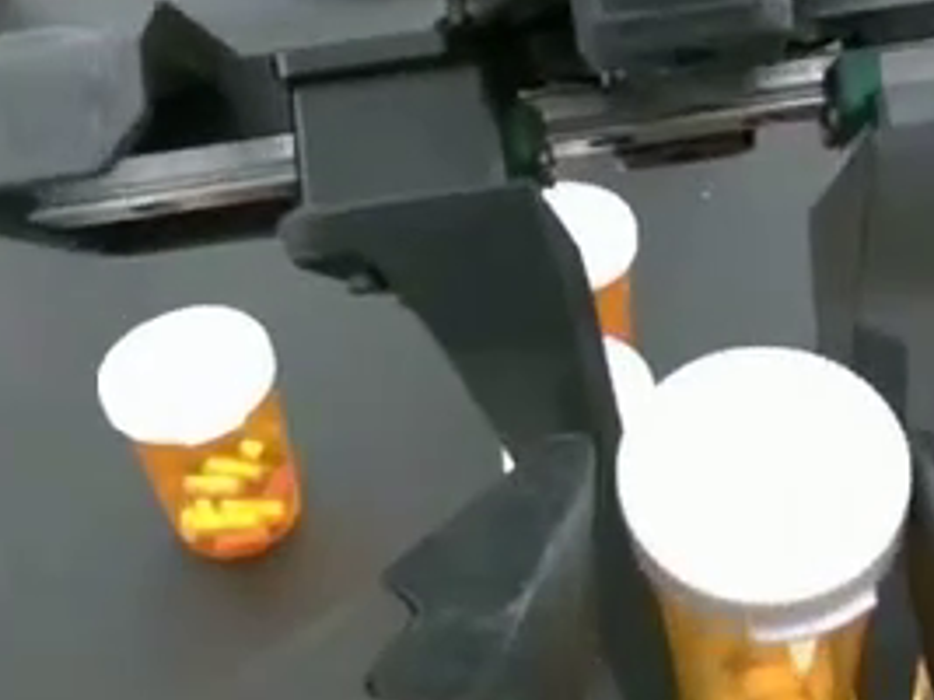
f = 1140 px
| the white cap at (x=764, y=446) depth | 10 cm. |
